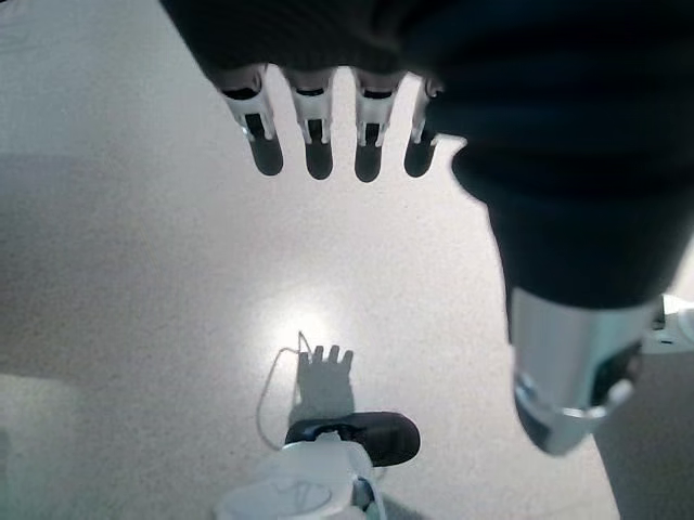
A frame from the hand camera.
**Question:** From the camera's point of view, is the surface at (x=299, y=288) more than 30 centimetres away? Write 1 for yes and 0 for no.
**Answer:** 1

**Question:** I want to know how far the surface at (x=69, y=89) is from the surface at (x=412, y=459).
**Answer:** 89.2 centimetres.

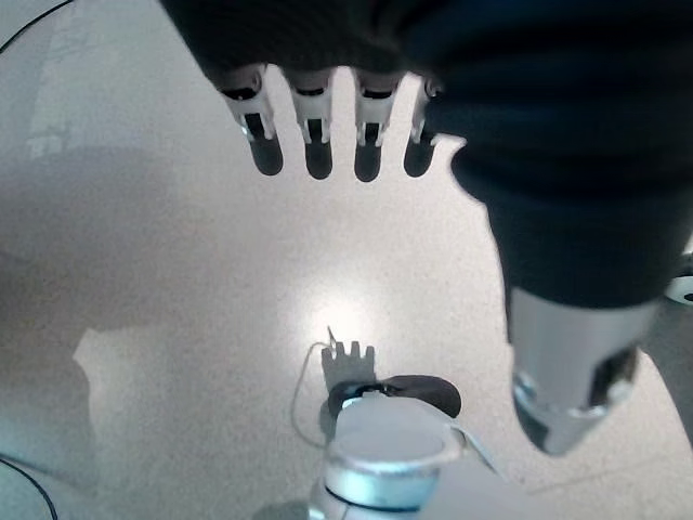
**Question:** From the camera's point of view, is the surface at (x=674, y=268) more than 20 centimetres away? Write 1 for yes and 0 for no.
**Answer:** 0

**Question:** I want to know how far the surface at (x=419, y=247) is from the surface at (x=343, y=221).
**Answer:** 14.2 centimetres.

